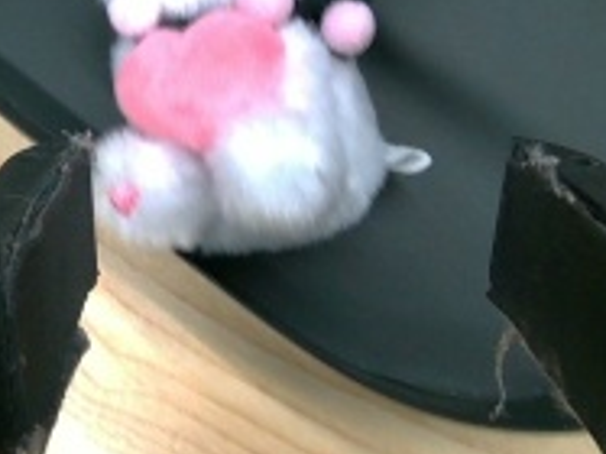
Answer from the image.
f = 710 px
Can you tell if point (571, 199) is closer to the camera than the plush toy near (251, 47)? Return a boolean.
True
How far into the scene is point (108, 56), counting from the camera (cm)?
Approx. 17.0 cm
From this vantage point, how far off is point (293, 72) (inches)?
Approx. 4.7 in
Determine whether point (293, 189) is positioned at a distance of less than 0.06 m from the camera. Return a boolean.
False
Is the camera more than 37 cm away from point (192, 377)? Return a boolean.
False
